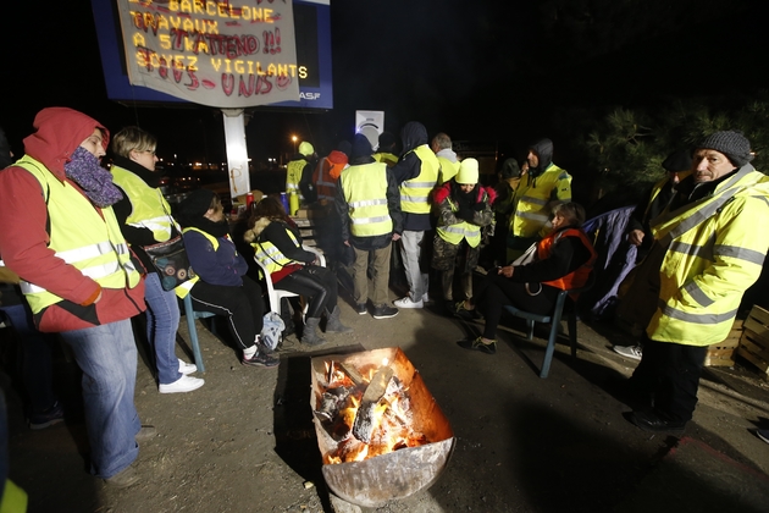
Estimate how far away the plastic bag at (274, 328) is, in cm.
353.3
